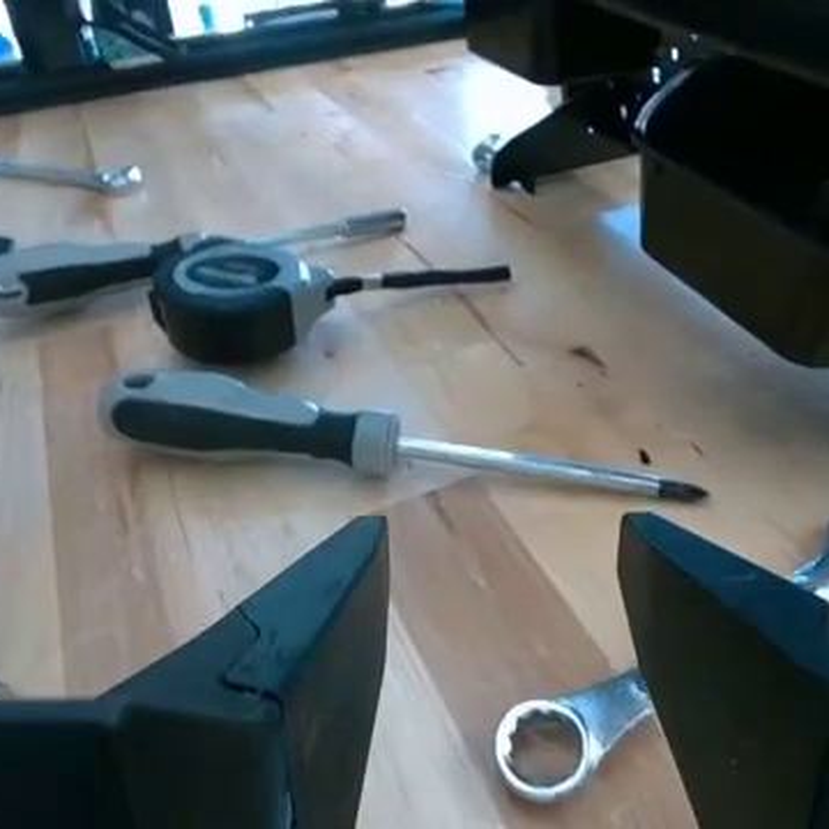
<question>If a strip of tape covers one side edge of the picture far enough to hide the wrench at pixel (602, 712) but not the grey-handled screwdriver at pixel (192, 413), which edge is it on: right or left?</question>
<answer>right</answer>
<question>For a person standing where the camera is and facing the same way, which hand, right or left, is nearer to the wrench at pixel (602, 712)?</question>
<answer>right</answer>
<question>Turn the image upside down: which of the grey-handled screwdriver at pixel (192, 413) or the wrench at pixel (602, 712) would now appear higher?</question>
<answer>the wrench</answer>
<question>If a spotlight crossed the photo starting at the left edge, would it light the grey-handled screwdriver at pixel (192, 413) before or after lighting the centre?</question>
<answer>before</answer>
